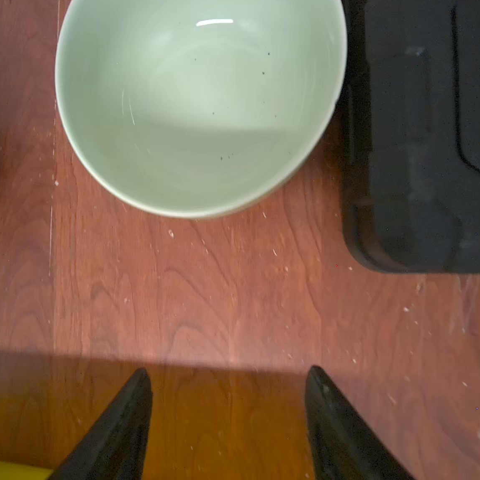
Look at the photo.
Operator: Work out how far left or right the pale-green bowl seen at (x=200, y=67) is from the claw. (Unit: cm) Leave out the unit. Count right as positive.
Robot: -1.7
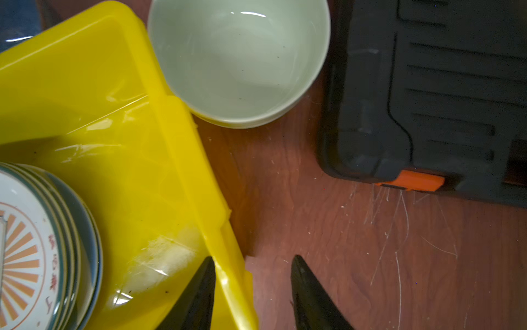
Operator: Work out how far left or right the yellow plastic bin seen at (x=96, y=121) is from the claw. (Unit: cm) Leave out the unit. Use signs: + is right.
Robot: -18.8
